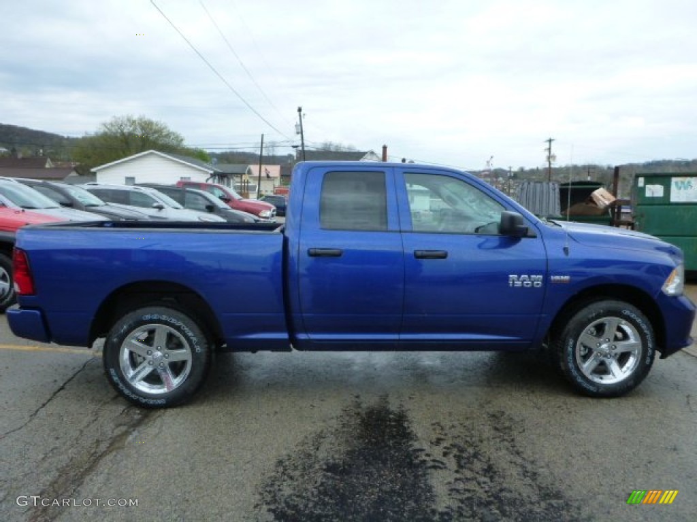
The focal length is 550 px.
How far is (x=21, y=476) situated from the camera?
3.16 meters

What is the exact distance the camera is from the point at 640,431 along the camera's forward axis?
3811mm

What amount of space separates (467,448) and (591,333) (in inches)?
59.2

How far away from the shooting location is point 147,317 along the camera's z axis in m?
4.09

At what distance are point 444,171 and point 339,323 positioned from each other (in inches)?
56.6

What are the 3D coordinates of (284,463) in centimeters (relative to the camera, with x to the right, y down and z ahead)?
(-39, 124, 335)

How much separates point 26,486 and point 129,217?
9476 millimetres

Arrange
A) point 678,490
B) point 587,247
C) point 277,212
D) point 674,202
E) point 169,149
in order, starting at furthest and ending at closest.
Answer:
point 169,149 → point 277,212 → point 674,202 → point 587,247 → point 678,490

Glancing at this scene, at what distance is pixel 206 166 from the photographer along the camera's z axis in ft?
172

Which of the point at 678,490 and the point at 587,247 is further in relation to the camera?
the point at 587,247

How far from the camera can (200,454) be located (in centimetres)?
345

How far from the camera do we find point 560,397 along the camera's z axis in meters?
4.41

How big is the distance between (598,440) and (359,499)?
177 cm

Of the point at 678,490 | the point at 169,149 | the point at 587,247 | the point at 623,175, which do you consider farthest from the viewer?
the point at 169,149

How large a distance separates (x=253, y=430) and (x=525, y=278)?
227 centimetres

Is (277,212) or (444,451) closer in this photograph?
(444,451)

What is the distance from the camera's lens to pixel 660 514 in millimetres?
2838

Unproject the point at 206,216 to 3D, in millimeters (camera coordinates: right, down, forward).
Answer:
(-3587, -1127, 13867)

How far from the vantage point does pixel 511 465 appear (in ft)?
11.0

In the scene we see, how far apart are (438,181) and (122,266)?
2449 millimetres

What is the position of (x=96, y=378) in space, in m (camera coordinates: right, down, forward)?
(-2.22, 1.03, 4.82)

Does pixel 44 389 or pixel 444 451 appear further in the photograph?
pixel 44 389

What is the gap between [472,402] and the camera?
4.32 meters
